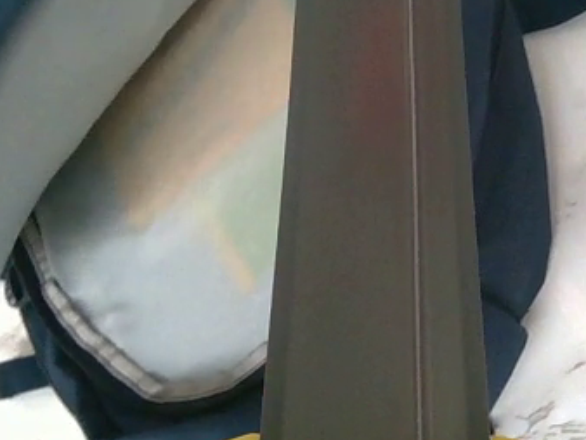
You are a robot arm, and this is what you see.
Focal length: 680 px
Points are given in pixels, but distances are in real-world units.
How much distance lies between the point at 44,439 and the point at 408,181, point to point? 19 inches
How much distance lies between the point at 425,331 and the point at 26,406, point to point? 20 inches
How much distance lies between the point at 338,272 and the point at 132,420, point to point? 11 inches
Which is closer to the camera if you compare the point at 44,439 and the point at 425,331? the point at 425,331
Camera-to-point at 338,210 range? 4 inches
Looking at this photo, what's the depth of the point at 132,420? 13 inches
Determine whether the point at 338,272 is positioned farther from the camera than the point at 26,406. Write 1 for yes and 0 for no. 0
